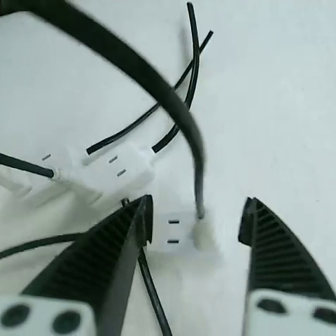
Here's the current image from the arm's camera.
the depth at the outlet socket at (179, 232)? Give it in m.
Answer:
0.209
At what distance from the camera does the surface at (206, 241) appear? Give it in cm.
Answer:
20.3
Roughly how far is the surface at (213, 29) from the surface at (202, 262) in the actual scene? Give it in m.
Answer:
0.175
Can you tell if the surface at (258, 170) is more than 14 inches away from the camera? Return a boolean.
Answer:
false
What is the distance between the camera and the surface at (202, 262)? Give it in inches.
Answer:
7.9
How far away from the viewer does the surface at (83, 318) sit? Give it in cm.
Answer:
7.4
